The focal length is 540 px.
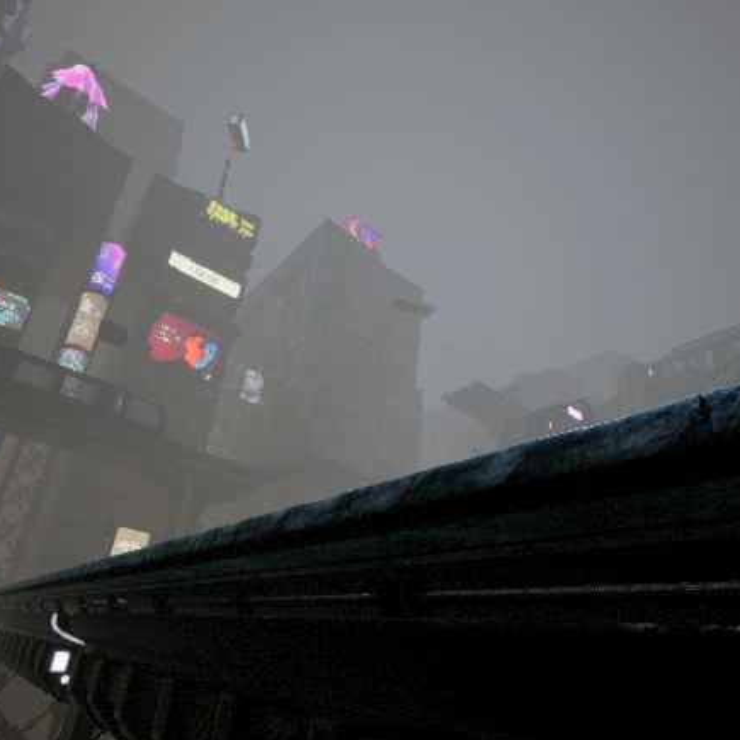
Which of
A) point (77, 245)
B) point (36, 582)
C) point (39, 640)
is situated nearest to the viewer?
point (36, 582)

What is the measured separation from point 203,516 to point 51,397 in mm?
29986

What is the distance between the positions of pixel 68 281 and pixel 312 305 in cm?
2666

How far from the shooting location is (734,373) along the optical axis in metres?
36.3

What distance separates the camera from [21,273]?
154ft

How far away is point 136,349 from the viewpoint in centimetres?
4869

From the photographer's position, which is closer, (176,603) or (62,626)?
(176,603)

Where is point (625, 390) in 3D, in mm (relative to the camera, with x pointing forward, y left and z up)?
(60224, -27826, -2571)

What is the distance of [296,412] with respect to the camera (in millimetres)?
56939

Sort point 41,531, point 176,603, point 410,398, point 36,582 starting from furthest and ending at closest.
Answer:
1. point 410,398
2. point 41,531
3. point 36,582
4. point 176,603

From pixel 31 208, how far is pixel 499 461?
193 feet

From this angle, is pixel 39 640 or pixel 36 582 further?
pixel 39 640

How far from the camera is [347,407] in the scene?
62.6m

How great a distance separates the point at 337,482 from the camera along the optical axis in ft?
157

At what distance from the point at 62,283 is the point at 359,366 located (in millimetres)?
34384

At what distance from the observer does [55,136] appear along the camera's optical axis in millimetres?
52913

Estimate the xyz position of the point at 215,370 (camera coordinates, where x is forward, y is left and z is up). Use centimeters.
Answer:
(5241, 1494, -26)

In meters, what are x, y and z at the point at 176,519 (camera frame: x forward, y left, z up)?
(39.81, 14.70, -11.45)

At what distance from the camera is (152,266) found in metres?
55.6

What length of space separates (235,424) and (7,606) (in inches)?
2157

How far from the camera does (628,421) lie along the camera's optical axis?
128 centimetres

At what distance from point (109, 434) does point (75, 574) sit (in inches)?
1356

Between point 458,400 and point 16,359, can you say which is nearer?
point 16,359
